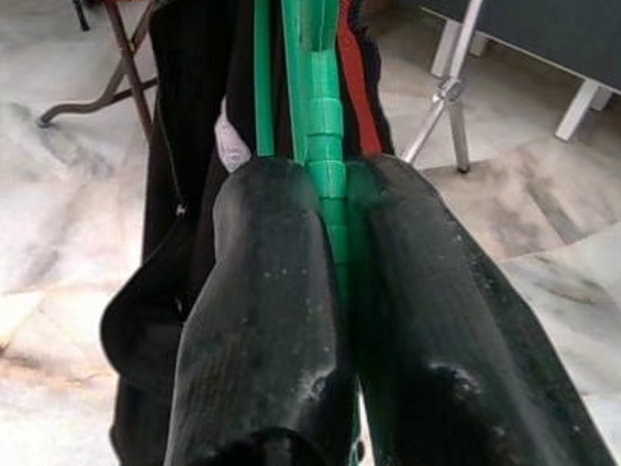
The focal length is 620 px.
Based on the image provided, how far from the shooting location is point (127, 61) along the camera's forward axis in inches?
42.41

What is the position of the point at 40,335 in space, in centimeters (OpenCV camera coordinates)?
(-45.1, 17.1, 98.8)

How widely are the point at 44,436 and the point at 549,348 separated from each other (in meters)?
0.947

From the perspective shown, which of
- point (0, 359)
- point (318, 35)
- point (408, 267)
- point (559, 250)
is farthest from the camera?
point (559, 250)

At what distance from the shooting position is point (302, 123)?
9.1cm

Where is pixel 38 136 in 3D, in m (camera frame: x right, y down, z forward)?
(-0.627, -0.221, 1.352)

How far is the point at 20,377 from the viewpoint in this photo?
928 millimetres

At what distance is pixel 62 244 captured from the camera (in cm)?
113.4

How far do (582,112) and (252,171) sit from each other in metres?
1.730

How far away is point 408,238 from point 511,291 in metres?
0.012

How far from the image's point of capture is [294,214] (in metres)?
0.073

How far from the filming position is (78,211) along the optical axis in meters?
1.206

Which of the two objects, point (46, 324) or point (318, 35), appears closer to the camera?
point (318, 35)

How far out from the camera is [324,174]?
0.273 feet

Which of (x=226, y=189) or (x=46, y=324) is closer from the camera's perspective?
(x=226, y=189)

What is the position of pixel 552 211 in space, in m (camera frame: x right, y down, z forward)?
(0.551, -0.052, 1.468)

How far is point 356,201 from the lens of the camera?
8.0cm

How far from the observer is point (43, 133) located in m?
1.360

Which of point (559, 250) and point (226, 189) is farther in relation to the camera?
point (559, 250)

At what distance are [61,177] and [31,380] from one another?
495 millimetres

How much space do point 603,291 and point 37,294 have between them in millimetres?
1093

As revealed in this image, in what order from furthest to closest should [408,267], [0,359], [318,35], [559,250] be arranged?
[559,250]
[0,359]
[318,35]
[408,267]
